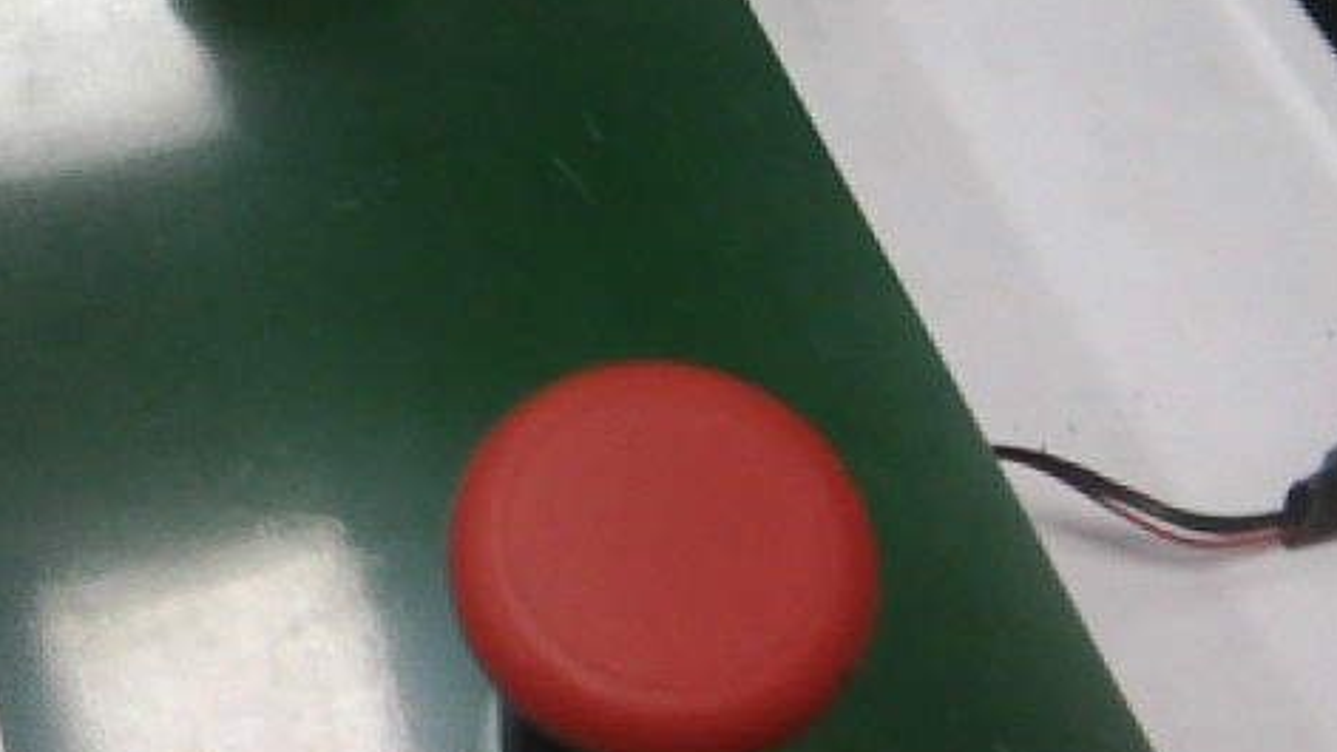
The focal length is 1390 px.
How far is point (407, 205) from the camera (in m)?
0.228
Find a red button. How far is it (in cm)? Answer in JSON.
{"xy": [659, 540], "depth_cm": 12.1}
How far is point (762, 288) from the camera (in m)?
0.225
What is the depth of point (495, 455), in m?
0.126
